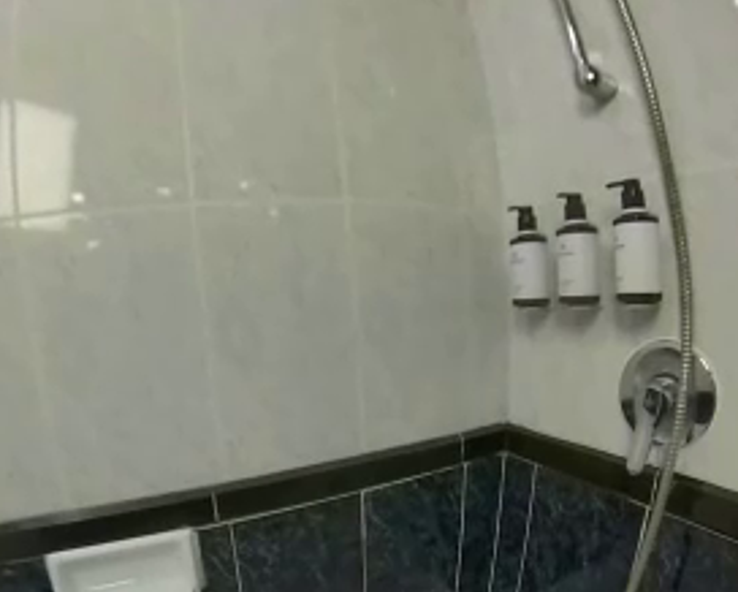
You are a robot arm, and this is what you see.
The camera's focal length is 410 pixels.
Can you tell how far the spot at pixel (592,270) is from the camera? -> 0.608 metres
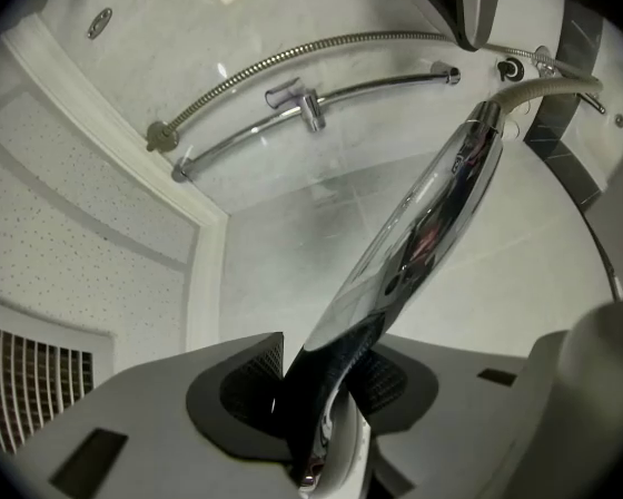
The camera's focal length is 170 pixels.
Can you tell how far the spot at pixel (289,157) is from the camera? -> 0.381 metres
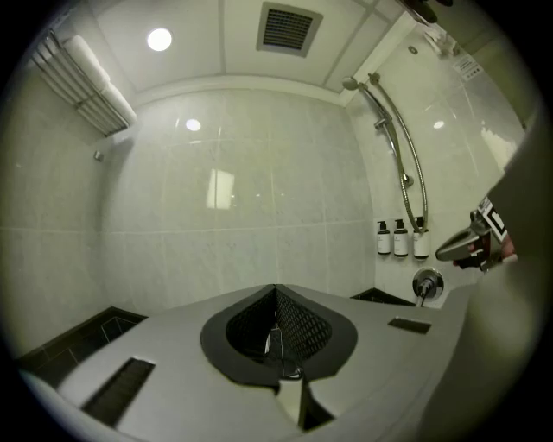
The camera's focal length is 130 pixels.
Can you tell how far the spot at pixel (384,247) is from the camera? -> 0.498 metres
